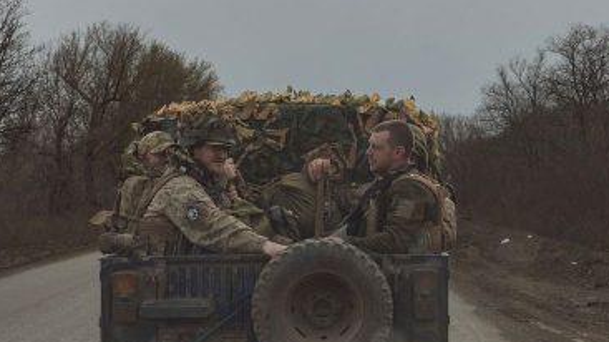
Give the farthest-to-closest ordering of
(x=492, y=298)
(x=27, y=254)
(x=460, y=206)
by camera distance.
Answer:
1. (x=460, y=206)
2. (x=27, y=254)
3. (x=492, y=298)

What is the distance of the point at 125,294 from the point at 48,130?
59.5 m

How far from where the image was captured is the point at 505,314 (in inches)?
701

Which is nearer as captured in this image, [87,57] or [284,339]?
[284,339]

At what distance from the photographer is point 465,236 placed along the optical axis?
3983 centimetres

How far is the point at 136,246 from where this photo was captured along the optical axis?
6.67 m

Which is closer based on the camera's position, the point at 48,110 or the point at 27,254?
the point at 27,254

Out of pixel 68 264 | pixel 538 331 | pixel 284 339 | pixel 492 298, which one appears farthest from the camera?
pixel 68 264

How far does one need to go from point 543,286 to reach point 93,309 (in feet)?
32.0

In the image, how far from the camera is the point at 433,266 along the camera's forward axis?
21.7 feet

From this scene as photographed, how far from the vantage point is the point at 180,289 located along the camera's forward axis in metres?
6.64

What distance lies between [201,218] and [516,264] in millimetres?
23659

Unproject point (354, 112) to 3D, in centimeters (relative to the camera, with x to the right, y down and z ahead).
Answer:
(35, -41, 864)

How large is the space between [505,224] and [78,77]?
2920cm

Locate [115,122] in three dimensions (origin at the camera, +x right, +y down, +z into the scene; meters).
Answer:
(-9.92, -2.57, 64.42)

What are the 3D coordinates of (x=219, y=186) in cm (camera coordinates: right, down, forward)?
(-51, 9, 740)

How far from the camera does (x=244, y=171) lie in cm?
899

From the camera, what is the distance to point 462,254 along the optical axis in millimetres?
33414

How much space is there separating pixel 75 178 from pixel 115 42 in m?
8.77

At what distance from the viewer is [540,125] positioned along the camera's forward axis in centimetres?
7809

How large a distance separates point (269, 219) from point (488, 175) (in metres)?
48.9

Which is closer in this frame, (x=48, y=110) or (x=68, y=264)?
(x=68, y=264)

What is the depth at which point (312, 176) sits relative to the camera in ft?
24.7
